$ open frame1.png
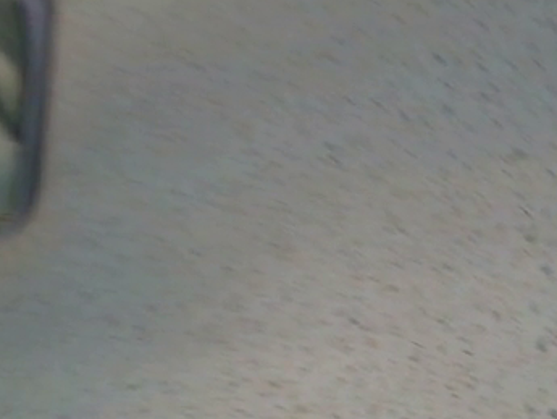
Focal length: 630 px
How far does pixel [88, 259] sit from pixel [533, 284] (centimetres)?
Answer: about 30.5 cm
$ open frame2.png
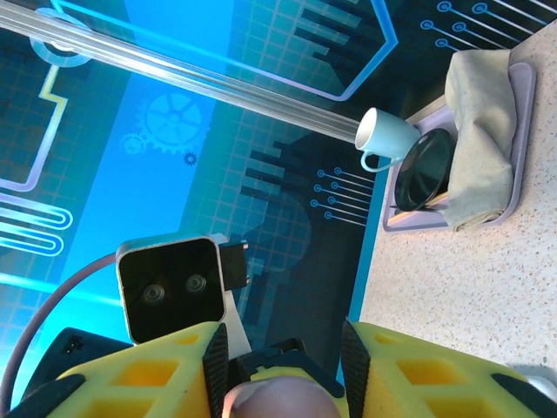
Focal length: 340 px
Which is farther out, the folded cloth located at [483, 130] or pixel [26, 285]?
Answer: pixel [26, 285]
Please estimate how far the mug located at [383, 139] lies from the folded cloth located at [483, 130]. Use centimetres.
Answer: about 21.9 cm
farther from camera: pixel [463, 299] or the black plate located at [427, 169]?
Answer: the black plate located at [427, 169]
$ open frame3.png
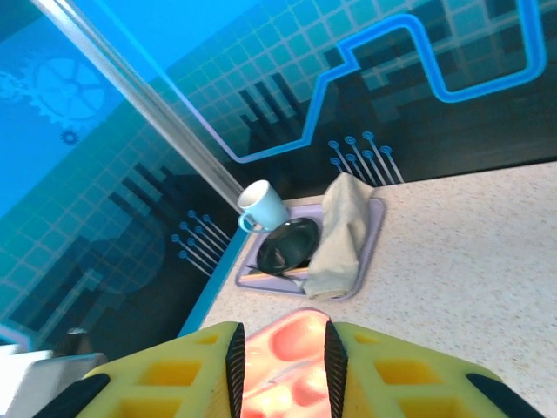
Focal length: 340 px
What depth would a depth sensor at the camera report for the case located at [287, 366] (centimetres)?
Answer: about 14.7 cm
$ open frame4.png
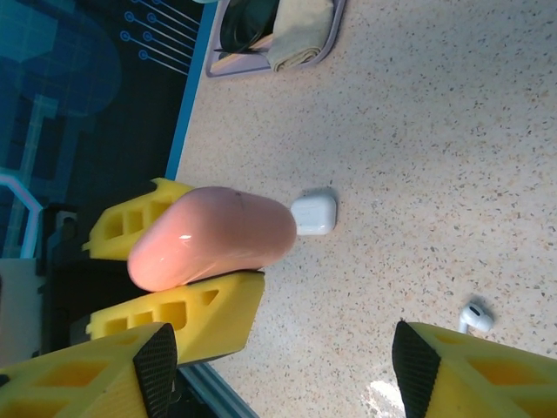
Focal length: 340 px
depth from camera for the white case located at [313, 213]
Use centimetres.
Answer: about 37.2 cm
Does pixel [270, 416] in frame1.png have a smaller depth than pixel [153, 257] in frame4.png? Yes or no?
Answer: no
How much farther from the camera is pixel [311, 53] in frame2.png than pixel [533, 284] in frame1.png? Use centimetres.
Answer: 31.6 cm
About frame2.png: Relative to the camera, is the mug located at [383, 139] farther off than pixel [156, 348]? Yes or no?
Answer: yes
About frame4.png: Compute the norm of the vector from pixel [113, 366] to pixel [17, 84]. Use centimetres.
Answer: about 67.6 cm
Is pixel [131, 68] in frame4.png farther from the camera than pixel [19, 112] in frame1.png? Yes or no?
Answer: yes
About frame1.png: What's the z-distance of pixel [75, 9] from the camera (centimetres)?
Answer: about 54.8 cm
